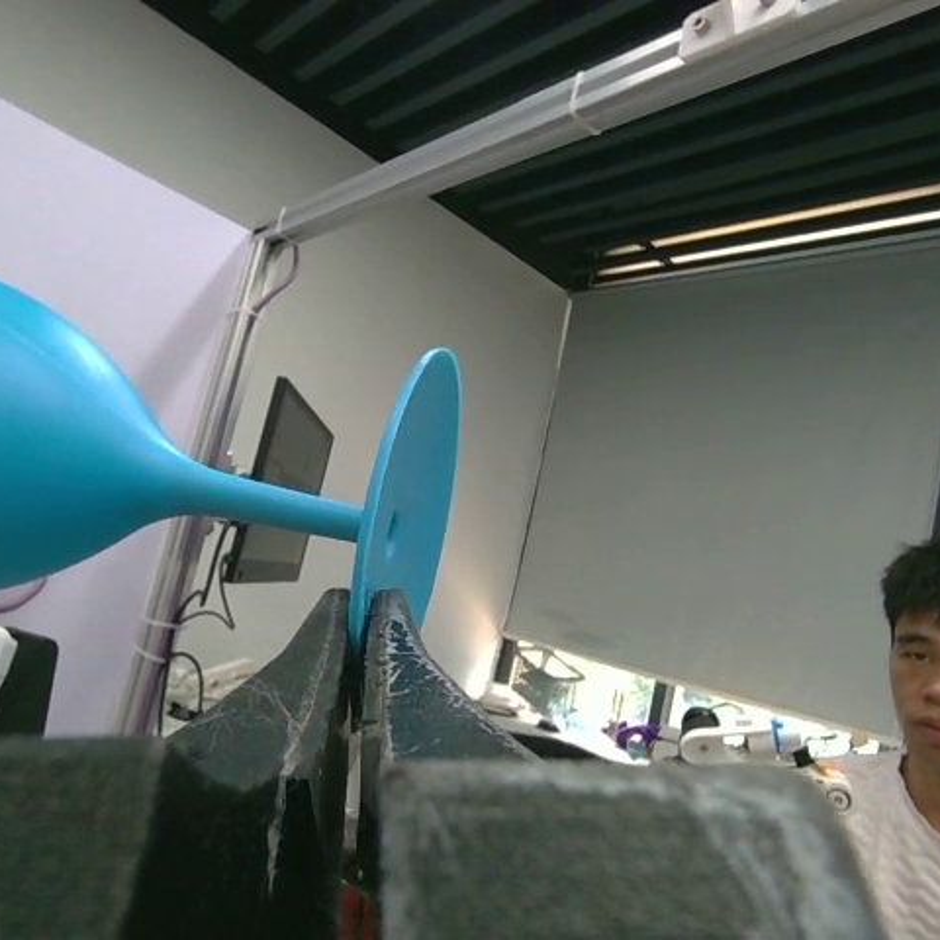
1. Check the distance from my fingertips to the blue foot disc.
about 1.4 centimetres
